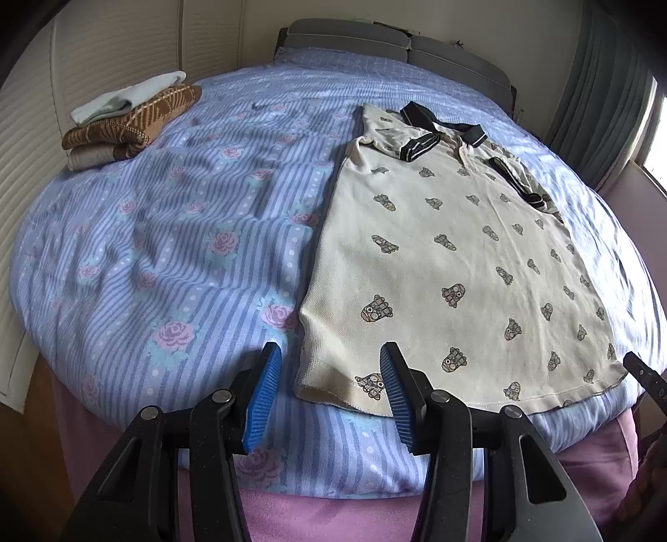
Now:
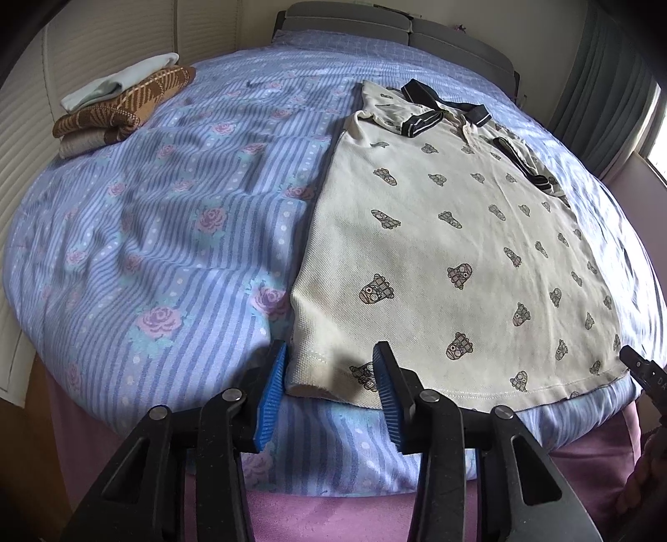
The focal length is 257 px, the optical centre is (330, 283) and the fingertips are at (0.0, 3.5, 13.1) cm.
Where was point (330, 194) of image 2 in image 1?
[334, 220]
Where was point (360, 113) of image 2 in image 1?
[361, 139]
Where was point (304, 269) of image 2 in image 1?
[311, 291]
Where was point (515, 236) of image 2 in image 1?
[507, 254]
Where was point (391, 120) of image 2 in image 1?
[390, 145]
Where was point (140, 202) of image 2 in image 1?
[153, 222]
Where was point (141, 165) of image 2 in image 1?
[151, 185]
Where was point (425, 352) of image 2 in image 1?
[422, 364]
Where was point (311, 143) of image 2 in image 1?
[315, 170]
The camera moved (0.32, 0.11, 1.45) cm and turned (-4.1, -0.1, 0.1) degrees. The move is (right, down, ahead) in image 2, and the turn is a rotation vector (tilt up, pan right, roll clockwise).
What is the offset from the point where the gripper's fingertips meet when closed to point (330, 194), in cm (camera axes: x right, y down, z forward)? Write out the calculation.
In image 1: (334, 220)
Lens distortion: small
With the camera's turn undone = (334, 220) rotated by (4.1, 0.1, -0.1) degrees = (334, 200)
Disparity in y = 200 − 194 = 6 px, too small to triangulate
Depth ≈ 16.5 cm
Right of the camera ≈ 0.0 cm
Down from the camera ≈ -6.0 cm
From the fingertips = (right, down, depth) − fingertips = (0.0, -6.0, 16.5) − (0.0, 3.5, 13.1) = (0.0, -9.5, 3.4) cm
If I closed now, would that point be between the fingertips? no
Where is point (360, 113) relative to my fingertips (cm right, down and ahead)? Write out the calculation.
In image 1: (361, 139)
Lens distortion: too large to triangulate
Depth ≈ 23.8 cm
Right of the camera ≈ 3.4 cm
Down from the camera ≈ -18.8 cm
From the fingertips = (right, down, depth) − fingertips = (3.4, -18.8, 23.8) − (0.0, 3.5, 13.1) = (3.4, -22.3, 10.7) cm
If I closed now, would that point be between the fingertips? no
